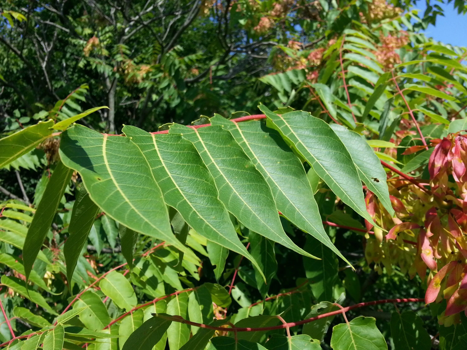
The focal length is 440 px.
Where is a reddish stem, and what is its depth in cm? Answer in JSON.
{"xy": [291, 324], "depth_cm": 33.0}
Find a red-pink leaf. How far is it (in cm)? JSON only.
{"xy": [437, 283], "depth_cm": 32.8}
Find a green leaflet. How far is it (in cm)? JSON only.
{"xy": [280, 175], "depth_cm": 28.7}
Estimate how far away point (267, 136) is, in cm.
32.0
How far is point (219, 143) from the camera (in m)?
0.293
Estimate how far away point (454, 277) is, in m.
0.325
